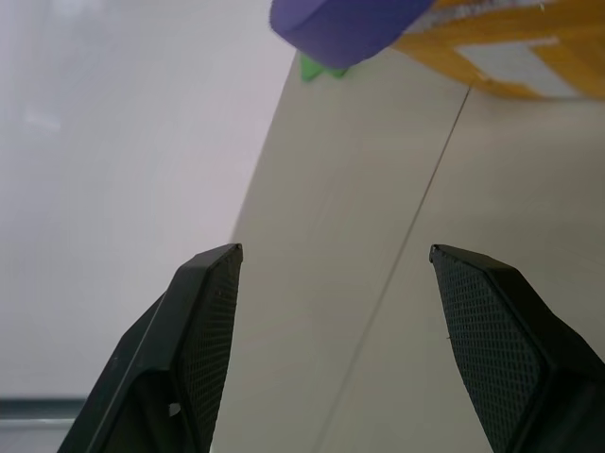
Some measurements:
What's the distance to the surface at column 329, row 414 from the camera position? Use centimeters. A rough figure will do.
about 31 cm

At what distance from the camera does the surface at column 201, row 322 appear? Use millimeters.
about 67 mm

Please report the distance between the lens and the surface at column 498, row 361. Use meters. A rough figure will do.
about 0.07 m

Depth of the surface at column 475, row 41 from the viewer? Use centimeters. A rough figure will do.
about 17 cm

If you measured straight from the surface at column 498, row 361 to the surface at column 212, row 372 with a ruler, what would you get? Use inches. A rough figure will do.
about 2 in

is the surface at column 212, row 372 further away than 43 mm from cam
yes

